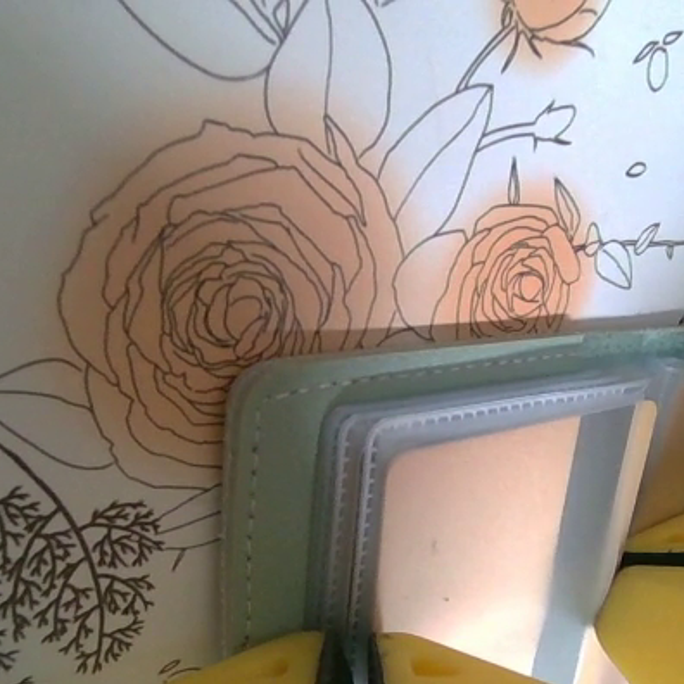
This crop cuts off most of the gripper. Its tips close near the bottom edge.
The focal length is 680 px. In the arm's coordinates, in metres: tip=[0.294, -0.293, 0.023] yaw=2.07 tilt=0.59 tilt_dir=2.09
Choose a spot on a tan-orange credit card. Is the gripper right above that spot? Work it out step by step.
Tan-orange credit card: pixel (470, 538)
Spot straight below the gripper: (350, 661)
Offset right in the image ≈ 0.018 m
Offset up in the image ≈ 0.015 m
Image right, in the arm's axes = (cos(yaw), sin(yaw)) = (cos(2.07), sin(2.07)) = (-0.479, 0.878)
Image up, in the arm's axes = (-sin(yaw), cos(yaw)) = (-0.878, -0.479)
Move = offset right × image right + offset up × image up = 0.018 × (-0.479, 0.878) + 0.015 × (-0.878, -0.479) = (-0.022, 0.009) m
Target = tip + move = (0.294, -0.293) + (-0.022, 0.009) = (0.272, -0.284) m
Length of the move = √((-0.022)² + 0.009²) = 0.024 m
Lined up (within 0.02 m)? 0.024 ≥ 0.02, so no
